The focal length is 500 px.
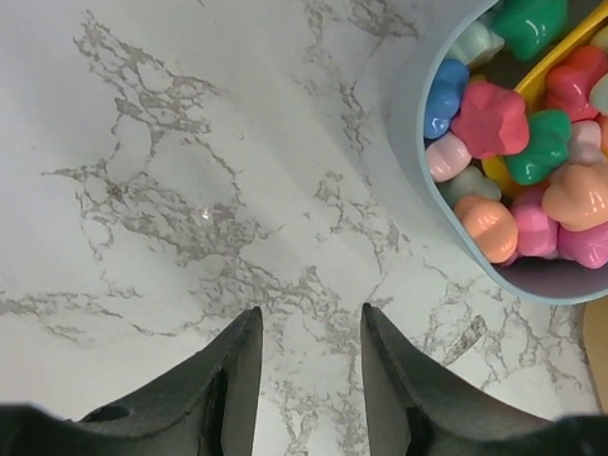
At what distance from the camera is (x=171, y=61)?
0.564 feet

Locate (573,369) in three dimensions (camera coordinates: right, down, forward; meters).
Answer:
(0.123, 0.064, 0.219)

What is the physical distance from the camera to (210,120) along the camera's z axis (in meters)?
0.178

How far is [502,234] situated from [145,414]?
0.122 m

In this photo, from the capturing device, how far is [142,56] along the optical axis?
171mm

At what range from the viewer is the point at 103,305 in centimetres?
19.3

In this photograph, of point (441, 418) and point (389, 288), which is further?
point (389, 288)

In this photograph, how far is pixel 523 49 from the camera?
153mm

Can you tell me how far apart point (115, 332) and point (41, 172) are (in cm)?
6.7

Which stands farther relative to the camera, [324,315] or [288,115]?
[324,315]

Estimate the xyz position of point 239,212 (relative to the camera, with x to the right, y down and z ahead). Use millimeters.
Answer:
(-24, -6, 188)

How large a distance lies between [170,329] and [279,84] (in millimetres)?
104

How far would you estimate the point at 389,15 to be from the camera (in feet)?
0.570

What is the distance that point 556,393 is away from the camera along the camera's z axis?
0.727 ft

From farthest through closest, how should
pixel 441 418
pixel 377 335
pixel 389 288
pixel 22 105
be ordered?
pixel 389 288 > pixel 22 105 > pixel 377 335 > pixel 441 418

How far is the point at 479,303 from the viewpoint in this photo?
0.206m

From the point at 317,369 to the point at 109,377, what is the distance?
0.086 meters

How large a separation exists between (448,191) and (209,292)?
0.098 meters

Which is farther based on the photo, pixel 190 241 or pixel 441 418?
pixel 190 241

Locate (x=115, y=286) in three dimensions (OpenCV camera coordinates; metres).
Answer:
(-0.073, 0.023, 0.192)

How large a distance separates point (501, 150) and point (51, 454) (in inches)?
5.65

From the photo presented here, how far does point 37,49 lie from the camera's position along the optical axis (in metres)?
0.168

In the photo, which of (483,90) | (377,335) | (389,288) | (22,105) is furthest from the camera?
(389,288)
